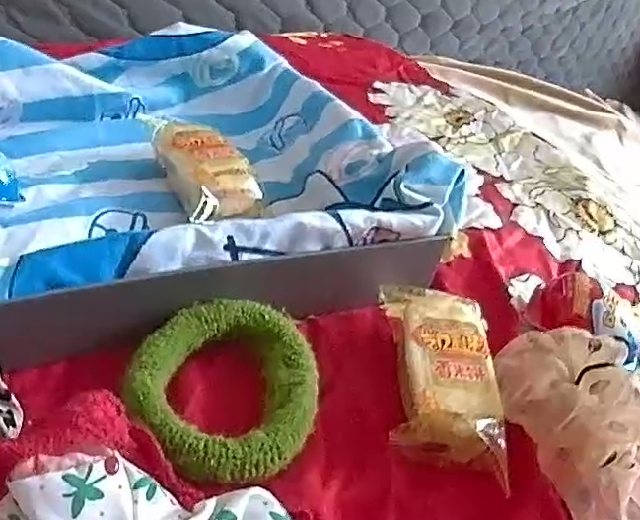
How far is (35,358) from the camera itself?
21.7cm

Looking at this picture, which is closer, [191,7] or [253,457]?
[253,457]

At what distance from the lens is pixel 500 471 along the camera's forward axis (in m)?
0.210

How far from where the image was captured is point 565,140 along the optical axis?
0.730 m

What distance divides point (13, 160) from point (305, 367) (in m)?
0.230

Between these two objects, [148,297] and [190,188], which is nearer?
[148,297]

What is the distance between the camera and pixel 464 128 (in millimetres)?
505

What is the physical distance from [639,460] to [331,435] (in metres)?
0.131

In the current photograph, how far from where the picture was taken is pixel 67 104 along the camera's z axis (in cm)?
35.8

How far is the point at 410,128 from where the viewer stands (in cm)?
48.1

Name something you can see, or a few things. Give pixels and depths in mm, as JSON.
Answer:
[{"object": "blue-striped cartoon cloth", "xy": [80, 162], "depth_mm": 336}, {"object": "grey tray", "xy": [97, 324], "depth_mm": 223}, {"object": "yellow wrapped cake", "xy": [206, 172], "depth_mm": 301}]

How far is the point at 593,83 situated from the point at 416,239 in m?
1.121

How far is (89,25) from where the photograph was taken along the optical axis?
1.949 ft

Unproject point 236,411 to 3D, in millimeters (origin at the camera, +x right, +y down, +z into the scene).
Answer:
(-31, 57, 222)

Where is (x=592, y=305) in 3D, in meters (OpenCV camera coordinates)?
(0.140, 0.015, 0.289)

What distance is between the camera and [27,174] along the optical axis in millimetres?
324

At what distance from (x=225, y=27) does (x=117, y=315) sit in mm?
555

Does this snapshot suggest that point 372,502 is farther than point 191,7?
No
